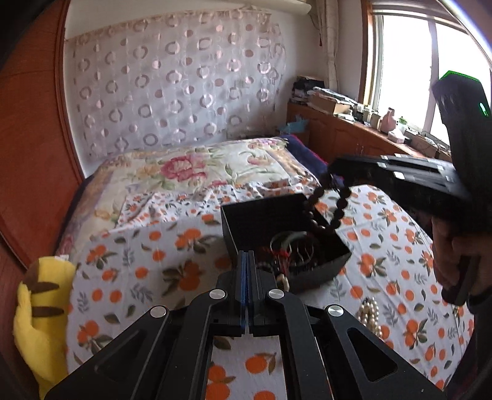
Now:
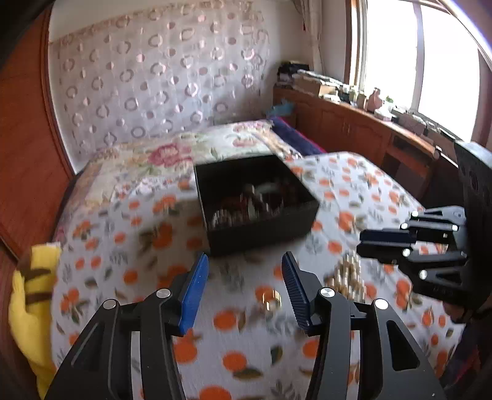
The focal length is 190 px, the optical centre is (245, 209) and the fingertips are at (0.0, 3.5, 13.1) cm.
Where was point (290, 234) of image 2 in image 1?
[318, 282]
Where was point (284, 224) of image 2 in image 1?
[316, 276]
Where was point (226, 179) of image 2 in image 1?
[254, 218]
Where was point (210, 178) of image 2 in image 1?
[238, 217]
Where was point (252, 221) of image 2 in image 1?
[290, 278]
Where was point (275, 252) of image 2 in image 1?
[302, 299]
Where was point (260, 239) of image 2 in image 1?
[292, 289]
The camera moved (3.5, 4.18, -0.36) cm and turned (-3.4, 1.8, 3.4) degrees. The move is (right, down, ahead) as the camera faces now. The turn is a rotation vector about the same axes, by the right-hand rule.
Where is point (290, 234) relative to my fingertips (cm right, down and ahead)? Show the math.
Match in image 1: (318, 282)
Lens distortion: too large to triangulate
Depth by eye: about 21.9 cm
Right of the camera: about 5.3 cm
Down from the camera: about 3.0 cm
From the fingertips = (right, down, depth) - fingertips = (5.3, 3.0, 21.9) - (0.0, 3.5, 13.1) = (5.3, -0.5, 8.8) cm
Would closing now pinch that exact spot? no
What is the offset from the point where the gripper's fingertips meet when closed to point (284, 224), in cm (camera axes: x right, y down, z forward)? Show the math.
Match in image 1: (316, 276)
Lens distortion: too large to triangulate
Depth by eye: about 20.0 cm
Right of the camera = (x - centre x) * depth / focal length = (284 - 245) * 20.0 / 190 = 4.1 cm
Down from the camera = (y - centre y) * depth / focal length = (224 - 209) * 20.0 / 190 = 1.6 cm
From the fingertips = (right, down, depth) - fingertips = (4.1, 1.6, 20.0) - (0.0, 3.5, 13.1) = (4.1, -1.9, 6.9) cm
Would closing now pinch that exact spot? no
